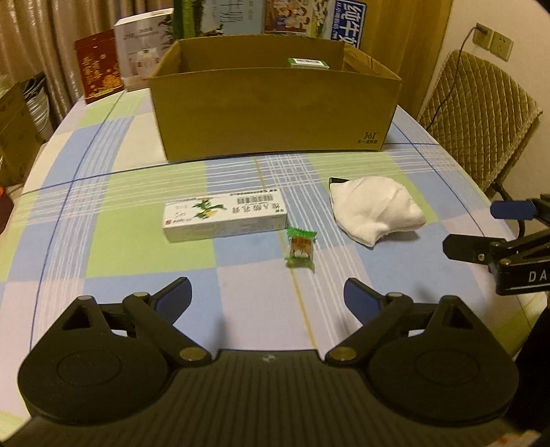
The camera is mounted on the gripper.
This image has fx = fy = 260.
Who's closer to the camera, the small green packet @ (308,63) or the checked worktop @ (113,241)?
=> the checked worktop
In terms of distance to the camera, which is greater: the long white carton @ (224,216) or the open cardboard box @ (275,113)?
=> the open cardboard box
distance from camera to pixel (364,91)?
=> 29.1 cm
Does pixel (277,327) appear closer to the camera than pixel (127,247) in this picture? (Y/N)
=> Y
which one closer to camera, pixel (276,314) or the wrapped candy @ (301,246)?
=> pixel (276,314)
